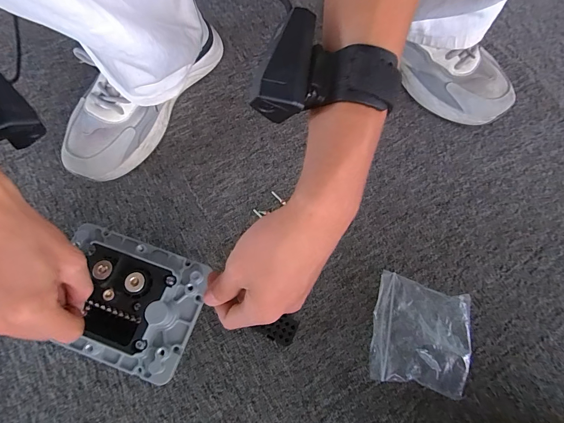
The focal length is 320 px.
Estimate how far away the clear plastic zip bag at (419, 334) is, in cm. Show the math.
Endpoints: (403, 276), (378, 382)
Real size: about 11.4 cm
Apparent size = sqrt((403 - 378)^2 + (382 - 276)^2) = 109 px
Depth = focal length * real size / apparent size = 320 * 11.4 / 109 = 33.5 cm
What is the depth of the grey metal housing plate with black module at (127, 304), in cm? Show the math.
Endpoints: (71, 239), (205, 288)
Real size: about 13.7 cm
Apparent size = sqrt((205 - 71)^2 + (288 - 239)^2) = 143 px
Depth = focal length * real size / apparent size = 320 * 13.7 / 143 = 30.7 cm
